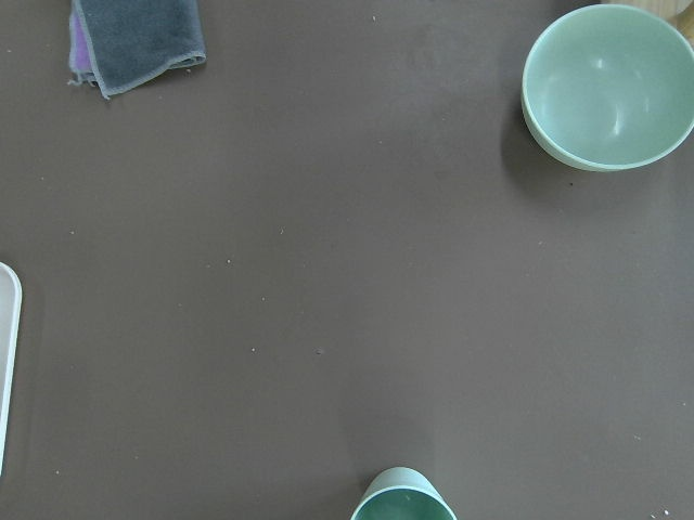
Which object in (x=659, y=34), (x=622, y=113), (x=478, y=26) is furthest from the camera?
(x=478, y=26)

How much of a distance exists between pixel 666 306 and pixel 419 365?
8.27 inches

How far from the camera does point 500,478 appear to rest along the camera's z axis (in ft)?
1.339

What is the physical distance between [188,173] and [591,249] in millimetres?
362

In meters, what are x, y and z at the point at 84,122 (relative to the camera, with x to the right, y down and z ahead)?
(-0.252, -0.129, 0.477)

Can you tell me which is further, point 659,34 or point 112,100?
point 112,100

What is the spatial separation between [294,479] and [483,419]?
6.51 inches

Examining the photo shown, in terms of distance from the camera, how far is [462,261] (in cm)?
43.2

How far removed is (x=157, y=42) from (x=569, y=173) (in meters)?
0.393

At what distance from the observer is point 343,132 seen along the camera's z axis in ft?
1.492

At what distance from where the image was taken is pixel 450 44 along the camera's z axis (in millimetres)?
457

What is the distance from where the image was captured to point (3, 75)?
1.606 feet

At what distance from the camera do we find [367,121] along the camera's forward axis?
0.454 metres

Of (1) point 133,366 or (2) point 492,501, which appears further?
(1) point 133,366

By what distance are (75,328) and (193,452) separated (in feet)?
0.509

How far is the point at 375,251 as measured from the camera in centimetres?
43.9

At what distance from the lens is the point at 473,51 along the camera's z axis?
45.4 cm

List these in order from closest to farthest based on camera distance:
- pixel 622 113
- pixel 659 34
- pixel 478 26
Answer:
pixel 659 34, pixel 622 113, pixel 478 26

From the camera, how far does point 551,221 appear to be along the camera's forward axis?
43.0cm

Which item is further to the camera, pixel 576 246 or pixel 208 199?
pixel 208 199

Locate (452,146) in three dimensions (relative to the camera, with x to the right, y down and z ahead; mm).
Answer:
(93, -99, 445)

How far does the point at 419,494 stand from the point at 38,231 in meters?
0.414

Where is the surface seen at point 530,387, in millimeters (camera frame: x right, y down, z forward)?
(151, 107, 415)
